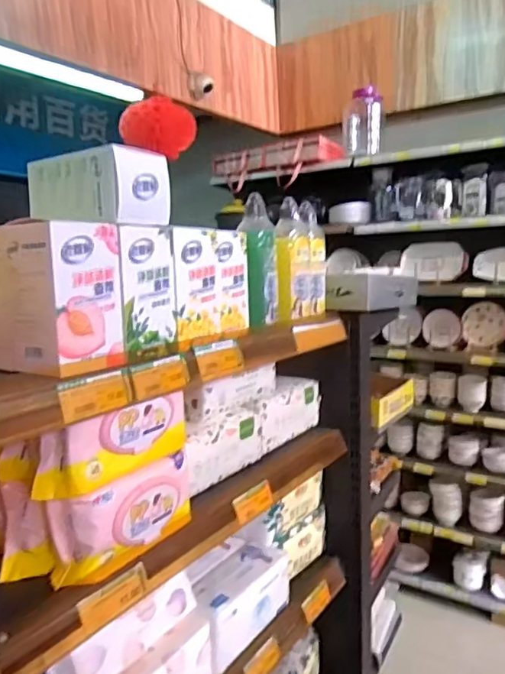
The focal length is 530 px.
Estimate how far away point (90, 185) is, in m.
0.596
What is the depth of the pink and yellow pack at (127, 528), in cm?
62.0
